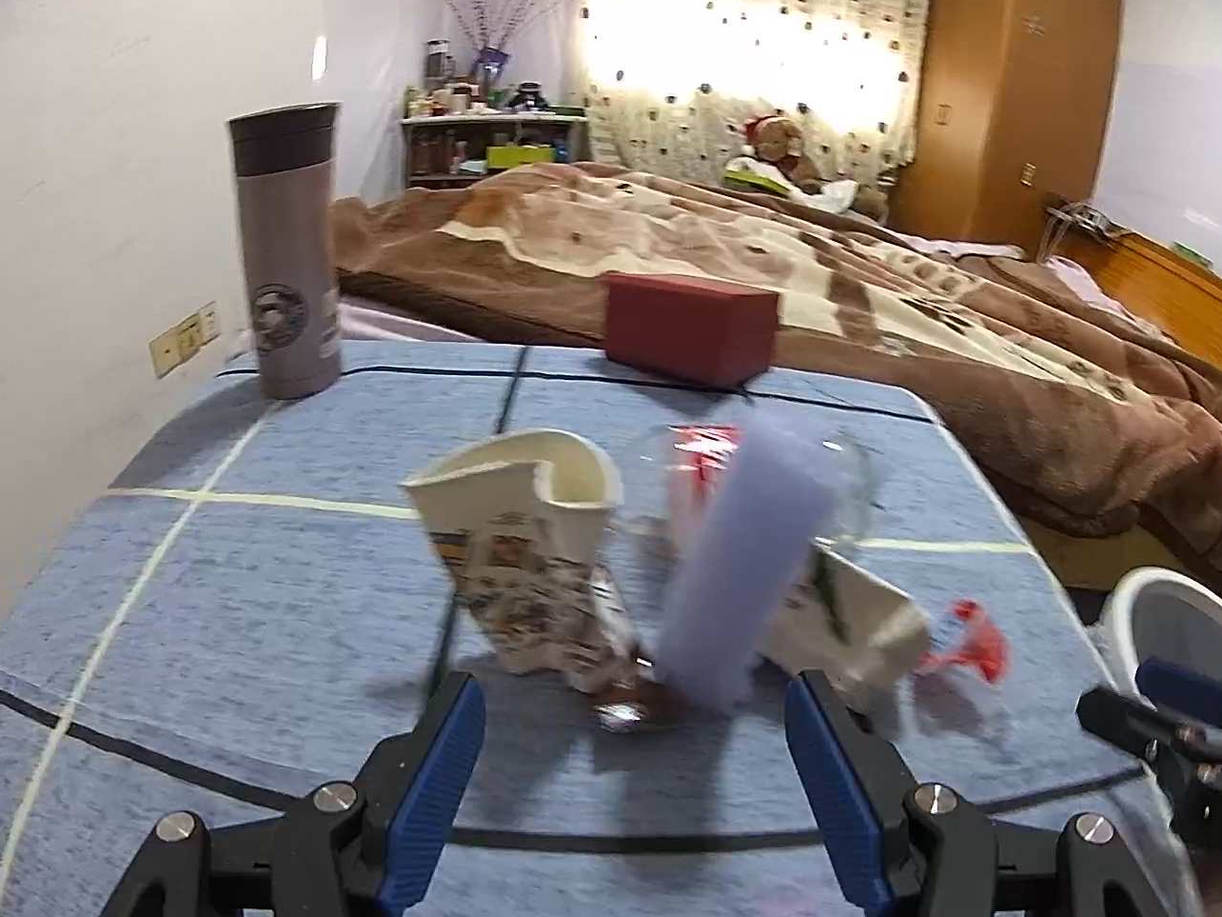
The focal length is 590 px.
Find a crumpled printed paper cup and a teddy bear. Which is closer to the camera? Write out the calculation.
Crumpled printed paper cup: pixel (525, 560), depth ≈ 19.0 cm
Teddy bear: pixel (775, 146), depth ≈ 206.9 cm
Comparison: 19.0 < 206.9
Answer: crumpled printed paper cup
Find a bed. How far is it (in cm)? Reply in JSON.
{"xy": [975, 331], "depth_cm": 82.9}
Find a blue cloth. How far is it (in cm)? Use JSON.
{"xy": [164, 636], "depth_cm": 18.9}
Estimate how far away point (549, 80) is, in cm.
198.0
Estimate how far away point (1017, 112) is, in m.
1.320
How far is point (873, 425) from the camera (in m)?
0.394
